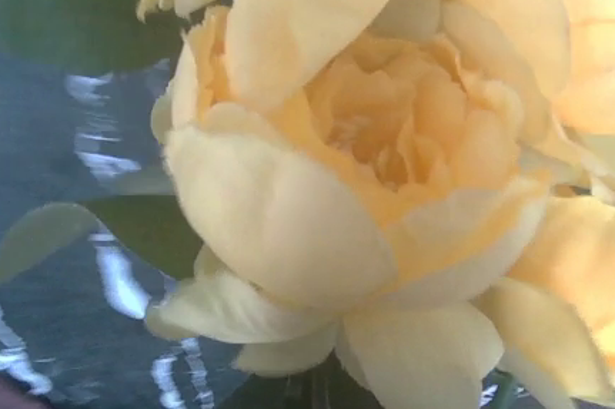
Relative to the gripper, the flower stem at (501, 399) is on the right.
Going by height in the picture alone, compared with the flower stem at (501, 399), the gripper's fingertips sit higher.
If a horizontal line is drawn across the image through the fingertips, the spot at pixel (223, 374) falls below it.
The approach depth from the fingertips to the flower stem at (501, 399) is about 0.4 inches.
